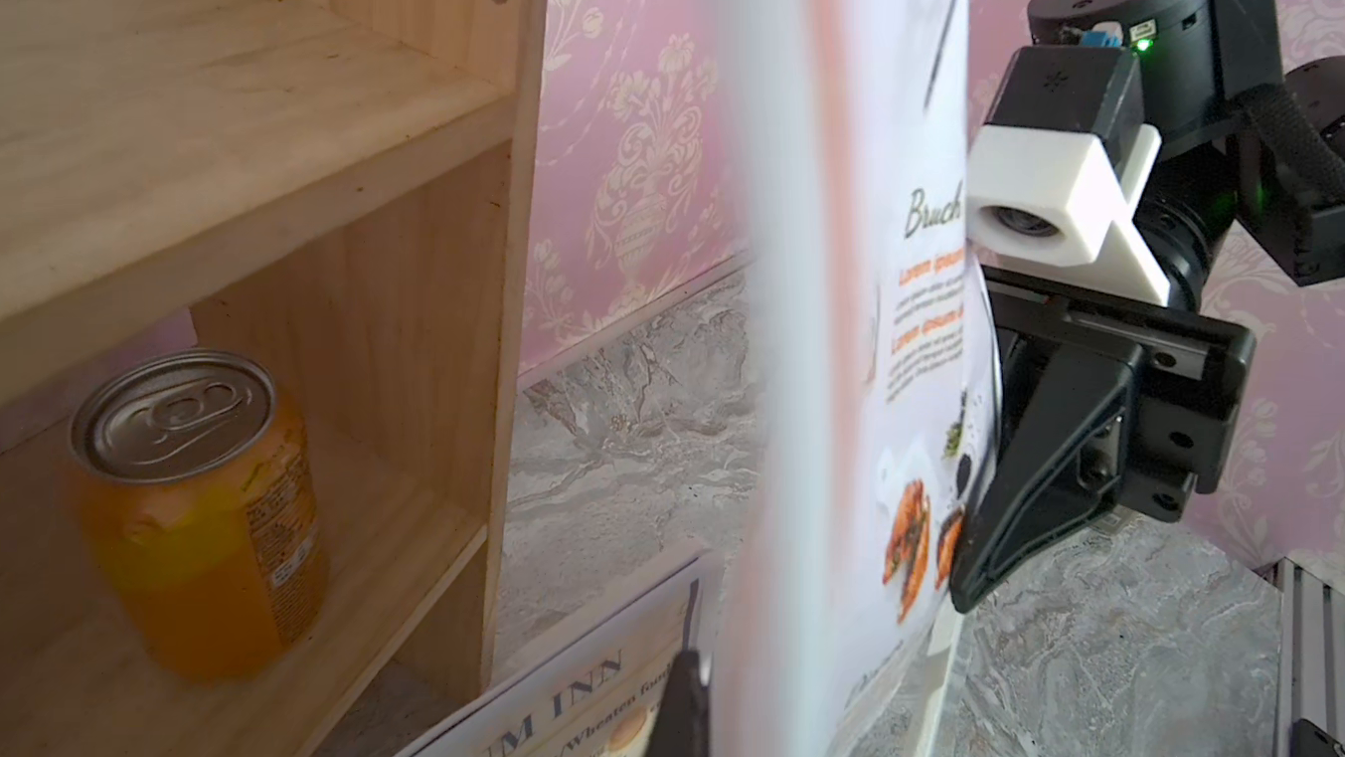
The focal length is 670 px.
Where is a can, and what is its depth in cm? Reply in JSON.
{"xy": [196, 514], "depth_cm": 20.3}
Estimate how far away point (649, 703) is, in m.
0.271
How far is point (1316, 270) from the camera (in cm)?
24.3
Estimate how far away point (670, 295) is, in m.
0.876
